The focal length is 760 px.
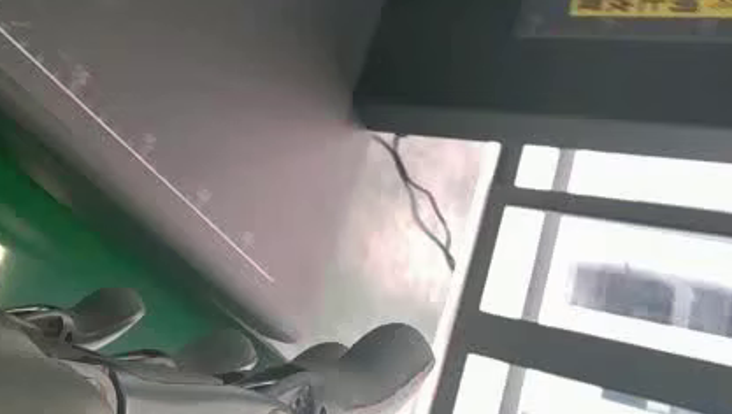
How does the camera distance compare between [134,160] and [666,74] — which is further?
[666,74]

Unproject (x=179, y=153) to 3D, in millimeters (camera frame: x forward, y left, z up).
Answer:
(329, 83, 24)

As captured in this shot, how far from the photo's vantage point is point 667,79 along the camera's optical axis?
0.42 metres

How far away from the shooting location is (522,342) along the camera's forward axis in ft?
9.93

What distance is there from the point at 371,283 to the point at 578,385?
97.95 inches

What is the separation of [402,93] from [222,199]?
0.16 metres

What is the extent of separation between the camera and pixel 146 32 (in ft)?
0.98

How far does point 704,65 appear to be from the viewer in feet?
1.38

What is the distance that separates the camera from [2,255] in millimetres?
338

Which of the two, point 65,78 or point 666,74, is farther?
point 666,74

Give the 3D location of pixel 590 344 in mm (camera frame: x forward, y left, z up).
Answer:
(2948, -784, -490)

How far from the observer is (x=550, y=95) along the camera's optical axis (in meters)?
0.44

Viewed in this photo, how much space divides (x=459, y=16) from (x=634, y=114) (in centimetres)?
12.4

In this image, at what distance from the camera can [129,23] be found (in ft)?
0.95

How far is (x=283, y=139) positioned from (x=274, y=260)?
66mm

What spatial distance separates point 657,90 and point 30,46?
319 mm

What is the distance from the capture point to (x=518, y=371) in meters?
3.04

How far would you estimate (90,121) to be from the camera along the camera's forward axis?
0.28 meters

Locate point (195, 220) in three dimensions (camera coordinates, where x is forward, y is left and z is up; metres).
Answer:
(0.346, 0.080, -0.006)

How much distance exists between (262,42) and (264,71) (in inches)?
0.58

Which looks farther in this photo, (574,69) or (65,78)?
(574,69)
